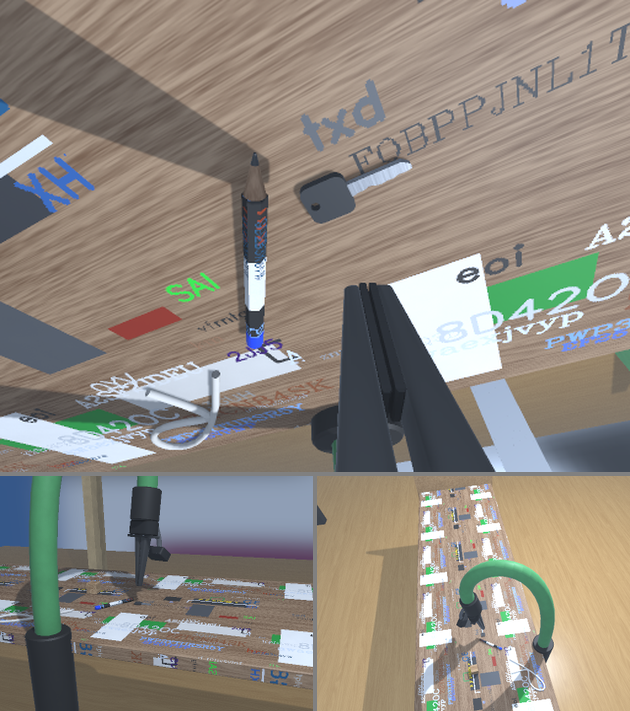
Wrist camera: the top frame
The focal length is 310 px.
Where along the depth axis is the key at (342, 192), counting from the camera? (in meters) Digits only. 0.123
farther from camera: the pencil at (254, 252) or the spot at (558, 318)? spot at (558, 318)
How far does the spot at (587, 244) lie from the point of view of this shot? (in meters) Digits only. 0.157
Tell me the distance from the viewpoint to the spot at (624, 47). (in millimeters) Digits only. 97
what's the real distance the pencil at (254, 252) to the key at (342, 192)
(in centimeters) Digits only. 4.6
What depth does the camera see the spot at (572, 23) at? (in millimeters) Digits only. 92
